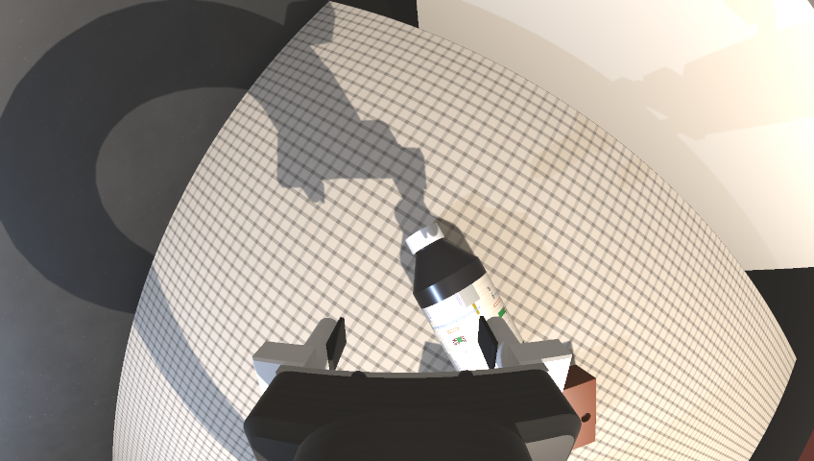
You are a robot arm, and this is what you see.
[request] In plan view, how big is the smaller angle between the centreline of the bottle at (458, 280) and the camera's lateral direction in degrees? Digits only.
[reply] 61
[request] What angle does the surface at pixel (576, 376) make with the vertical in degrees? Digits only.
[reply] 0
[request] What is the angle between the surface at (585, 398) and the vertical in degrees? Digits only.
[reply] 90
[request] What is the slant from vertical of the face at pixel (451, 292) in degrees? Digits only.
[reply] 85
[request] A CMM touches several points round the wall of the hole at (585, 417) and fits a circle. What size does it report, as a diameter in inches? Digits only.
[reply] 0.4
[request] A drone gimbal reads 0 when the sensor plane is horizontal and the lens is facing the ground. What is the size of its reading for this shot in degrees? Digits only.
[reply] 8
